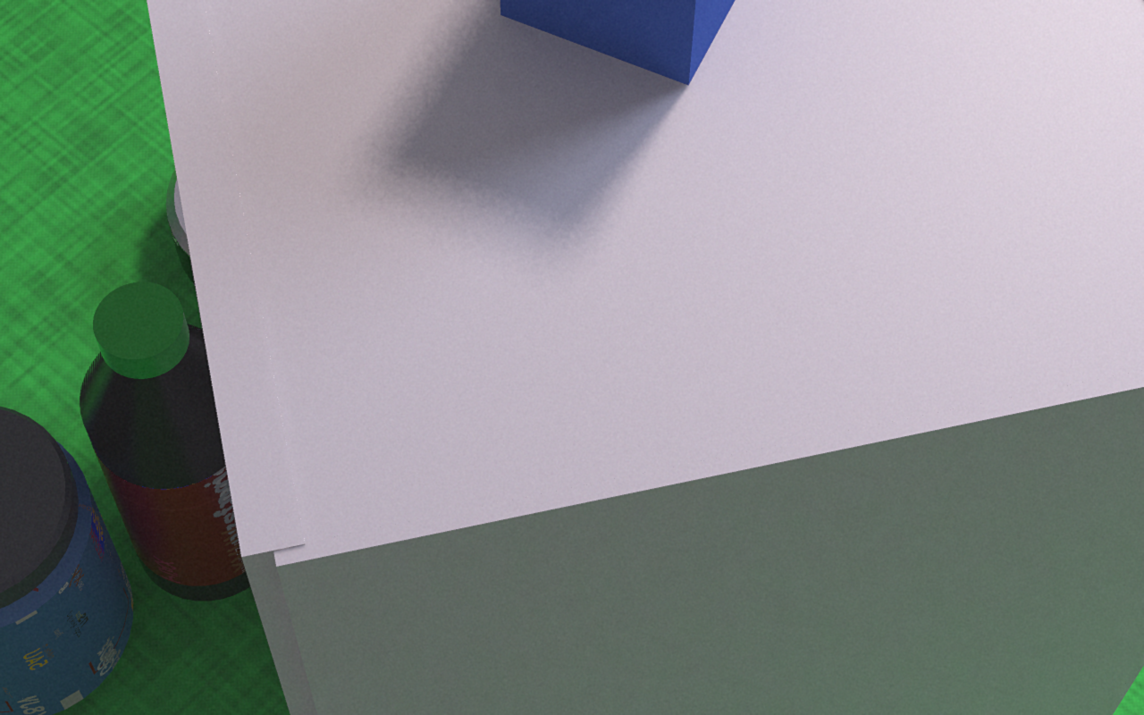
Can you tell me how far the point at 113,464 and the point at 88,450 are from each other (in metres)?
0.13

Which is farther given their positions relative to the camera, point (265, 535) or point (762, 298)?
point (762, 298)

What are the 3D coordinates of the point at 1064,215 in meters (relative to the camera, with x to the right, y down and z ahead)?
(0.111, -0.032, 0.487)

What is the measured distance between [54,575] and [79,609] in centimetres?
2.8

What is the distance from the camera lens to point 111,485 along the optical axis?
2.557 ft

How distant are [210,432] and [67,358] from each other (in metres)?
0.18

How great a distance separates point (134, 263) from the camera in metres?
0.92

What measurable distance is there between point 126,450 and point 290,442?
299 mm

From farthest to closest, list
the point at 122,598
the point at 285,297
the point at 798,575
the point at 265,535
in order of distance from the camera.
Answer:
1. the point at 122,598
2. the point at 798,575
3. the point at 285,297
4. the point at 265,535

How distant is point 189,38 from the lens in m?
0.51

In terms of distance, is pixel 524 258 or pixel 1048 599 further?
pixel 1048 599

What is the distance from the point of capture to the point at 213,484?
30.15 inches

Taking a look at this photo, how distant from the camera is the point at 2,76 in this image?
970 millimetres

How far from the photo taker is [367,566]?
453mm

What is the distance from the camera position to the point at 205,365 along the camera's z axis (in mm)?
738

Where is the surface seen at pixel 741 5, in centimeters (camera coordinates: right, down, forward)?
(4.1, -8.4, 51.7)

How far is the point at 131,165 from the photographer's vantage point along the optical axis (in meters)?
0.95
